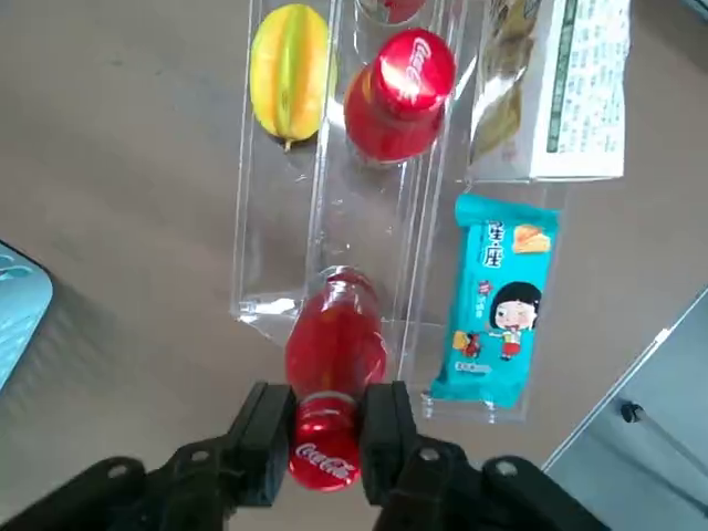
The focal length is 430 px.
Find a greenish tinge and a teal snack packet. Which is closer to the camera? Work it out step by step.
Greenish tinge: at (290, 70), depth ≈ 32.4 cm
Teal snack packet: at (496, 299), depth ≈ 23.5 cm
Compare the depths: 23.5 < 32.4
Closer: teal snack packet
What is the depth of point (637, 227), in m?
0.42
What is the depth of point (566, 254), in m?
0.42
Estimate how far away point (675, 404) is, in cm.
128.5
